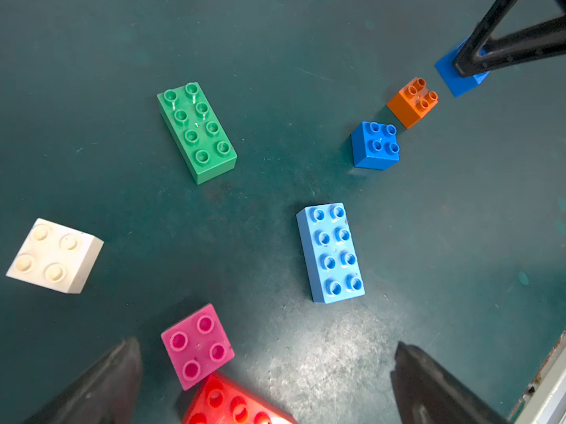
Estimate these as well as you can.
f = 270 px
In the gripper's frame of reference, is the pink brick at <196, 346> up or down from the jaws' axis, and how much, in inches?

down 1.7

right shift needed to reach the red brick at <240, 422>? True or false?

false

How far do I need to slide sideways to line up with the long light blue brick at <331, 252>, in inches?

right 1.7

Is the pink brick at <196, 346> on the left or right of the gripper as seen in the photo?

left

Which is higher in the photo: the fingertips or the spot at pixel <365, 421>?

the fingertips

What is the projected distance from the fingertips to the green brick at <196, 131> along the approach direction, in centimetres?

12.3

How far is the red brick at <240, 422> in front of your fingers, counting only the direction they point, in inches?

0.6

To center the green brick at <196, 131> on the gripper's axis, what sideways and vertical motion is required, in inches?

left 1.9; up 2.0

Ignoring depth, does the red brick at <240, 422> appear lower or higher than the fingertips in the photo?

lower

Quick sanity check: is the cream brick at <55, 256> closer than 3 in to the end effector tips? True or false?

false

